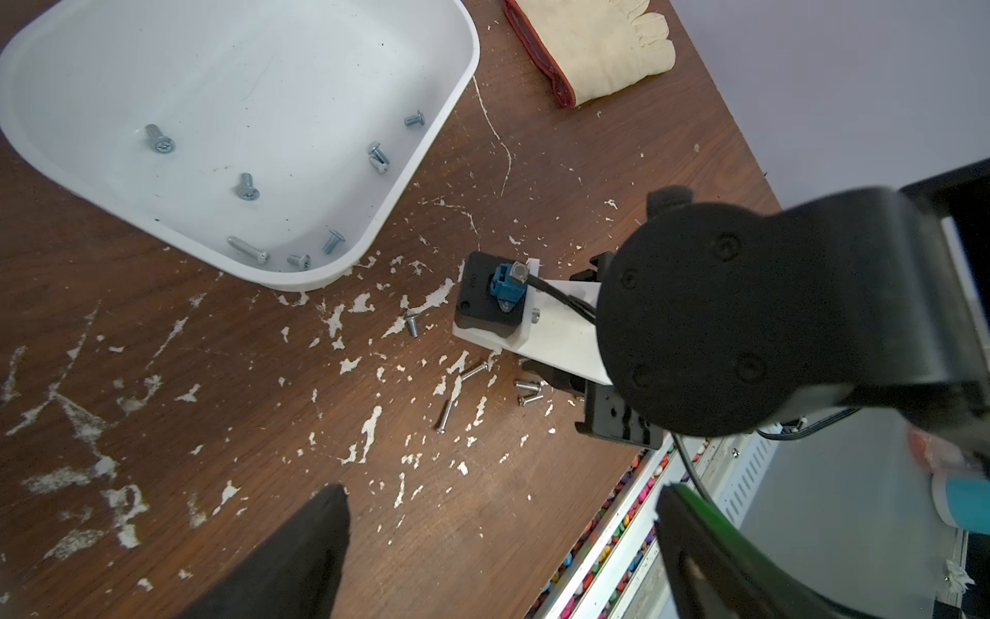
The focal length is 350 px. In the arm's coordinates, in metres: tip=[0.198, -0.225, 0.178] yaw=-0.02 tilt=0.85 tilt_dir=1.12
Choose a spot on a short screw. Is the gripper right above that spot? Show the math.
Short screw: pixel (235, 241)
Going straight down, the gripper lands at: (394, 448)
Error right in the picture ≈ -0.108 m
Error up in the picture ≈ 0.119 m
Picture right, in the arm's axes = (cos(yaw), sin(yaw)) = (cos(-0.02), sin(-0.02)) = (1.000, -0.020)
Picture up, in the arm's axes = (-sin(yaw), cos(yaw)) = (0.020, 1.000)
Move = error right × picture right + error up × picture up = -0.108 × (1.000, -0.020) + 0.119 × (0.020, 1.000) = (-0.106, 0.121) m
Goal = tip + move = (0.198, -0.225) + (-0.106, 0.121) = (0.092, -0.104) m
Length of the move = √((-0.106)² + 0.121²) = 0.161 m
Lined up (within 0.02 m)? 0.161 ≥ 0.02, so no
